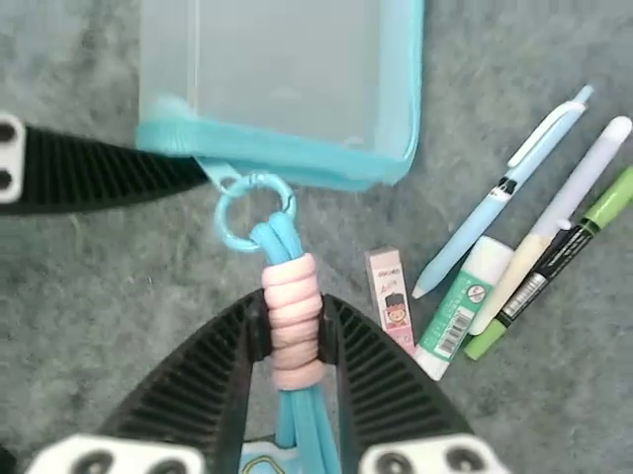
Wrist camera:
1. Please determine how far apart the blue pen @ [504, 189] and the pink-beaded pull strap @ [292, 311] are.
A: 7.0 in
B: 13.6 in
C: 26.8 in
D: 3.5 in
A: 7.0 in
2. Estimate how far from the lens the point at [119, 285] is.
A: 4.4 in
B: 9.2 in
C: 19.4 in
B: 9.2 in
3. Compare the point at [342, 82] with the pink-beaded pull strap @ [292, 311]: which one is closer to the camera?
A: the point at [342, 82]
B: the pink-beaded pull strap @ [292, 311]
B: the pink-beaded pull strap @ [292, 311]
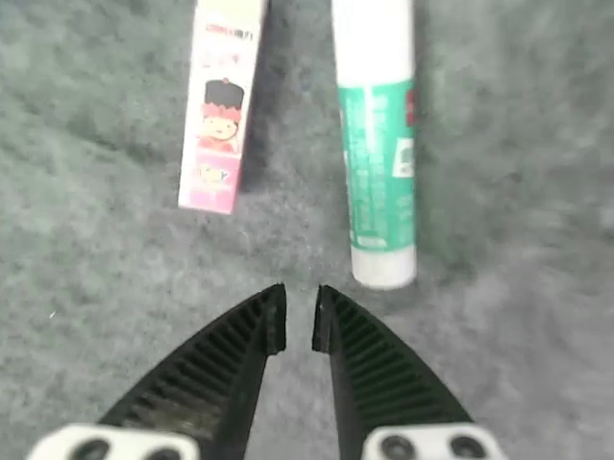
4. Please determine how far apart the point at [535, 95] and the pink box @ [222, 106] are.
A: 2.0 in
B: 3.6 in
B: 3.6 in
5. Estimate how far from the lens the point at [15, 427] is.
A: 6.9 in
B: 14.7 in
A: 6.9 in
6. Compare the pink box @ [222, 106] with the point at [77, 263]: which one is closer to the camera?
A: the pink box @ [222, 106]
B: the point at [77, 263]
A: the pink box @ [222, 106]
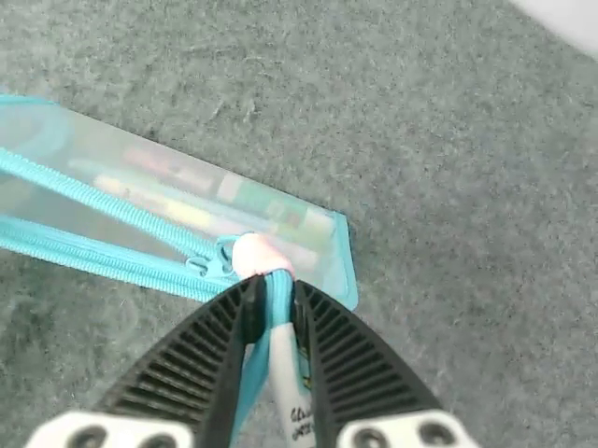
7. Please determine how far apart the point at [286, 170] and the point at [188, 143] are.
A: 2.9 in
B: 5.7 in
A: 2.9 in
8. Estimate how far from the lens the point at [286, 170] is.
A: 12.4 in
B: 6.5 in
A: 12.4 in
